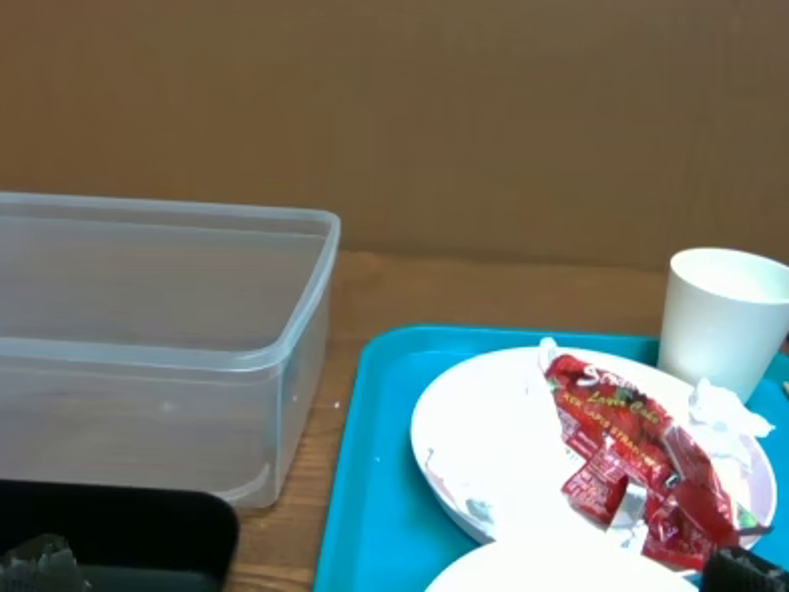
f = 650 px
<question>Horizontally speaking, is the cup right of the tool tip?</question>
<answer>yes</answer>
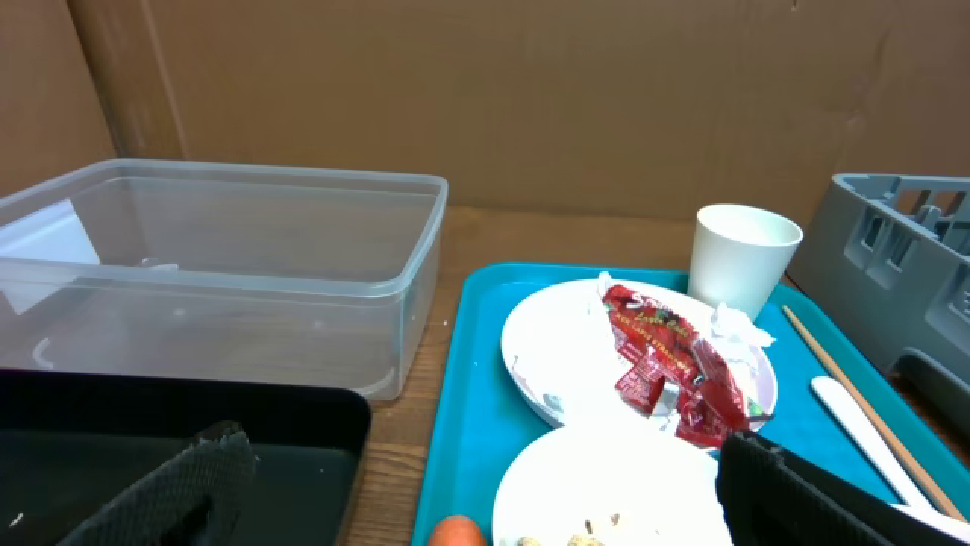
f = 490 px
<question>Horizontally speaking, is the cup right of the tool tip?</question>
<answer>yes</answer>
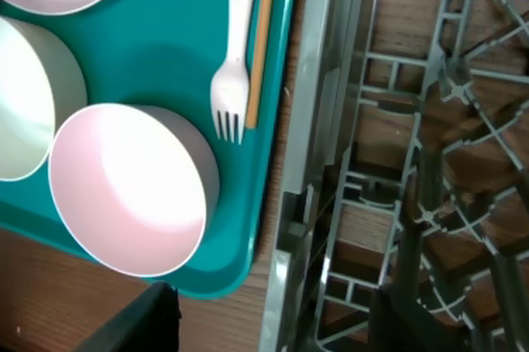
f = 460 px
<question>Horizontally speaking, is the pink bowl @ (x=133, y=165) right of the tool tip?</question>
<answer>no</answer>
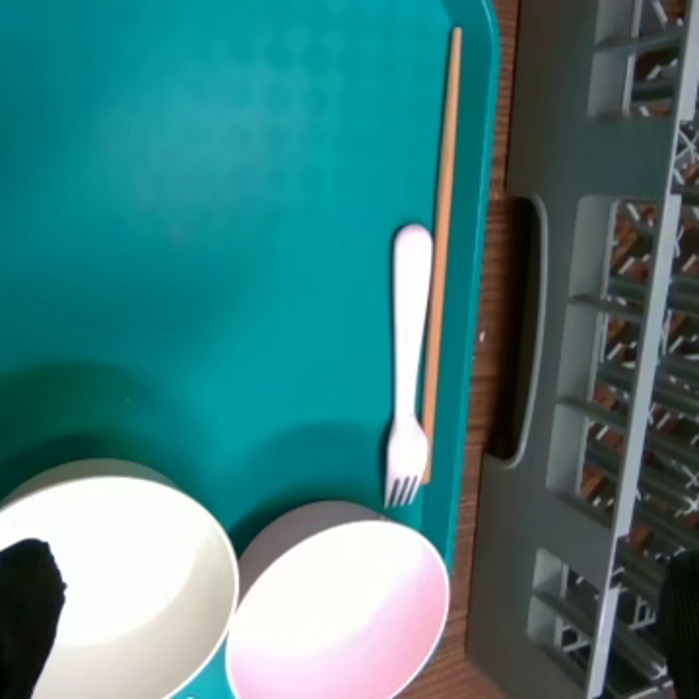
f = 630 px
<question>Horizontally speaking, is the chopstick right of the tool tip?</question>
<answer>yes</answer>
